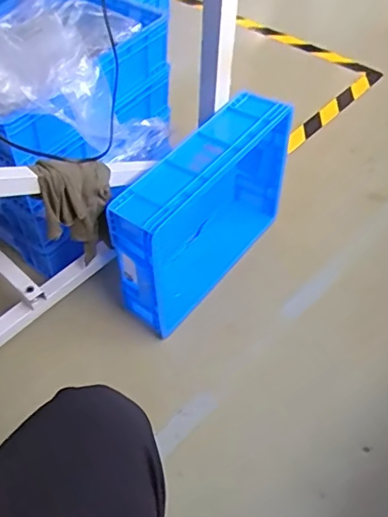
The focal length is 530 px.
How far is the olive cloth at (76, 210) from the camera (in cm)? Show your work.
Edges: (86, 161), (86, 265)
Real size ≈ 17.1 cm
Size in the image = 265 - 161 = 104 px
Distance = focal length * real size / size in the image = 530 * 17.1 / 104 = 87.1 cm
